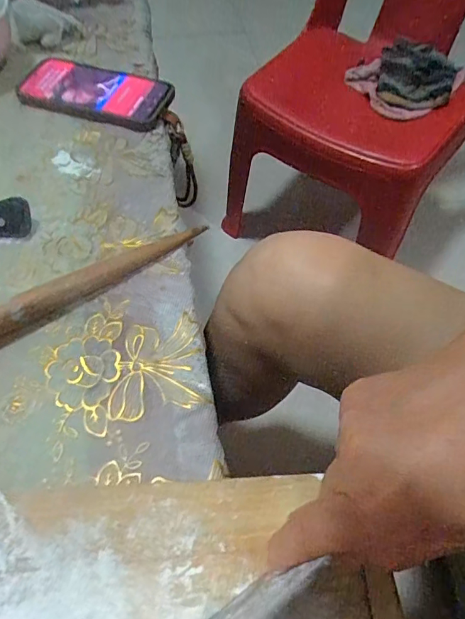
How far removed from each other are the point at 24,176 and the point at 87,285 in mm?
160

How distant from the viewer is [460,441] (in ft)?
0.585

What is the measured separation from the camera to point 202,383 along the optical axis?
34.1 centimetres

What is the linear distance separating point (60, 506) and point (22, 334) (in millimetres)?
138

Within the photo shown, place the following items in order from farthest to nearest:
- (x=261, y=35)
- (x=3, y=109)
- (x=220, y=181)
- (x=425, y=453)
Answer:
1. (x=220, y=181)
2. (x=261, y=35)
3. (x=3, y=109)
4. (x=425, y=453)

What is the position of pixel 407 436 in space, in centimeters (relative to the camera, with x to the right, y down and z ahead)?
(7.0, 5.1, 18.4)

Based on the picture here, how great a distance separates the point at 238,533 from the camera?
0.872 ft

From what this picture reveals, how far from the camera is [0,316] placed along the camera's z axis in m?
0.338

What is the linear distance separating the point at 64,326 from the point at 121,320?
0.146ft

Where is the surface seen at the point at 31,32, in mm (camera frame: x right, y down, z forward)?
(-240, -331, 550)

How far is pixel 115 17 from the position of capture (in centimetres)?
61.7

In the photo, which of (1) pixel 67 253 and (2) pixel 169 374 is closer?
(2) pixel 169 374

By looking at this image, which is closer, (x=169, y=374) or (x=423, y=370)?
(x=423, y=370)

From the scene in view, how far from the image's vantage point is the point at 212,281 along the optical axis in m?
1.087

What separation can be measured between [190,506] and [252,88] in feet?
2.039

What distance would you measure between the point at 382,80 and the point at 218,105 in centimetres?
30.3

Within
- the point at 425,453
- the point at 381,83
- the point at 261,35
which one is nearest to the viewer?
the point at 425,453

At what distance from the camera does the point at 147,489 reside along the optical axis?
27.9cm

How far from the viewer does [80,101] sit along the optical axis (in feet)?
1.636

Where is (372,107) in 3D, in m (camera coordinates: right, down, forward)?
(0.242, -0.350, 0.796)

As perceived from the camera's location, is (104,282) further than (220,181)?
No

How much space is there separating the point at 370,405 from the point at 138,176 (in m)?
0.337

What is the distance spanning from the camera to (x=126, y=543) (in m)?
0.261
